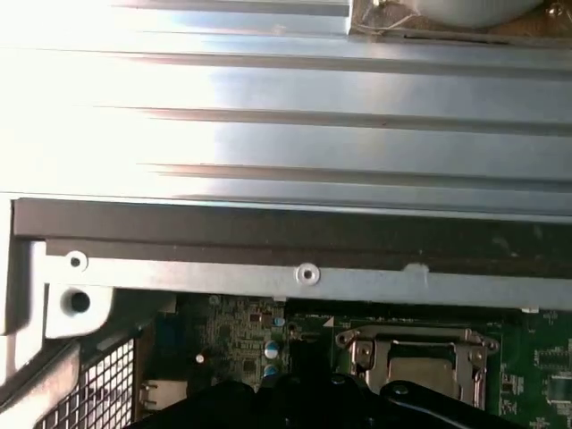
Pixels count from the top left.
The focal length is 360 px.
Q1. Please tell me the depth of the surface at (313,304) as seen from the camera. Measure in metres.
A1. 0.223

Q2. The surface at (95,241) is how far from the camera? Measure in metres.
A2. 0.076

Q3. Kindly provide the distance between the surface at (417,222) and the surface at (313,304). Measure in metres.
A3. 0.158

Q4. Measure the surface at (197,163) to the surface at (564,99), straight line. Measure in metres.
A4. 0.263

